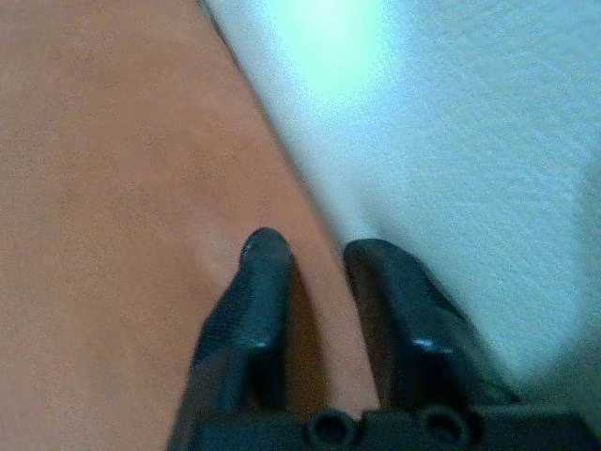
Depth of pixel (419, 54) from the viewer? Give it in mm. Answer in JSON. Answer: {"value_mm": 69}
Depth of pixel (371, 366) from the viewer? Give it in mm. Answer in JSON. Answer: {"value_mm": 83}
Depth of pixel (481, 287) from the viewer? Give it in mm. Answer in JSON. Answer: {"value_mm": 69}
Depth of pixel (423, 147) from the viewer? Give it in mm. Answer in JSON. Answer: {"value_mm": 73}
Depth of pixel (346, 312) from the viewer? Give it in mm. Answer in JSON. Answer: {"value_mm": 99}
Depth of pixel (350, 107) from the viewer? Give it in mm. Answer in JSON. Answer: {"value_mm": 94}
